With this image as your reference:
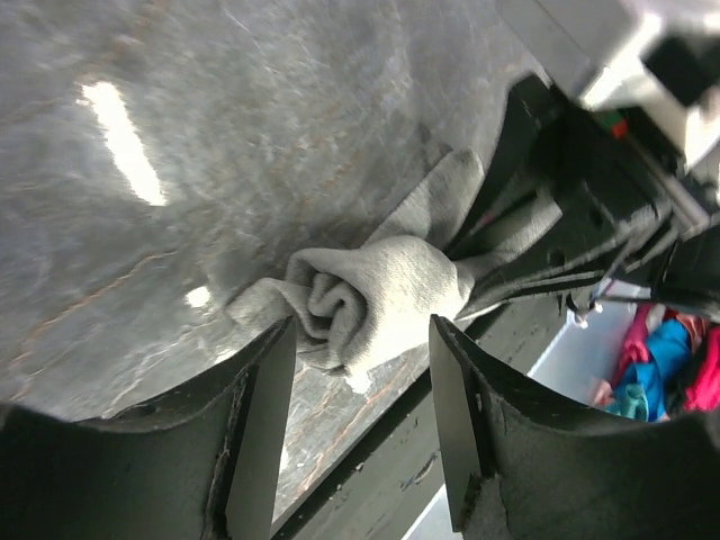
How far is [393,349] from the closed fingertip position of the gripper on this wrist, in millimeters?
36

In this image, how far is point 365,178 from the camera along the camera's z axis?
0.203 metres

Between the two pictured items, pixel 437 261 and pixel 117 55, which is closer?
pixel 117 55

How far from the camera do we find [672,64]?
9.3 centimetres

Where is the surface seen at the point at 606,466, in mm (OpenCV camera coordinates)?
(24, 20, 44)

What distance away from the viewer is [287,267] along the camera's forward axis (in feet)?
0.604

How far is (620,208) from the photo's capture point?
0.141 meters

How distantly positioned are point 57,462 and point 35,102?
107mm

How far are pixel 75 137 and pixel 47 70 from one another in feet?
0.055

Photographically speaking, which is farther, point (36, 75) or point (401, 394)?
point (401, 394)

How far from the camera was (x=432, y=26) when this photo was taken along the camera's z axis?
8.12 inches

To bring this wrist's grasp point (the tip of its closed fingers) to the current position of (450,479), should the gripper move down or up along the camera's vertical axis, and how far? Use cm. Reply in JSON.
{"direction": "down", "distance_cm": 3.2}

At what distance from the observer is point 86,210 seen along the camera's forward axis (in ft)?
0.408

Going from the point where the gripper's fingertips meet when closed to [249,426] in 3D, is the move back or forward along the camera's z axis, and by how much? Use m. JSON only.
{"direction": "back", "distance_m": 0.061}

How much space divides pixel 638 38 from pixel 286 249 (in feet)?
0.437

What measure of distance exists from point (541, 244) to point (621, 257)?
31mm

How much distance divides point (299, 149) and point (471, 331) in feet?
0.715

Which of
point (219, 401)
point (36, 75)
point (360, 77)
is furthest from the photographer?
point (360, 77)

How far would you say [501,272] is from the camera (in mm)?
206

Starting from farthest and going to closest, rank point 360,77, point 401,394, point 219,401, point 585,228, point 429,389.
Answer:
point 429,389, point 401,394, point 360,77, point 585,228, point 219,401

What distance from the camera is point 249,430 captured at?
88mm

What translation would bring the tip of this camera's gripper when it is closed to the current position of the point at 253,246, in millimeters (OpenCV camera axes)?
(-42, -28, 20)

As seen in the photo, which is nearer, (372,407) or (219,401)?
(219,401)

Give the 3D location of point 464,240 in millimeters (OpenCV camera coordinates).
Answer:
(50, -16, 226)

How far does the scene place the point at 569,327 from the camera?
0.516m

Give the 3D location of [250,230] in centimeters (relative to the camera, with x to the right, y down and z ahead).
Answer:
(-4.4, -1.6, 16.6)

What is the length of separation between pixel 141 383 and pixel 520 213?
18.2 centimetres
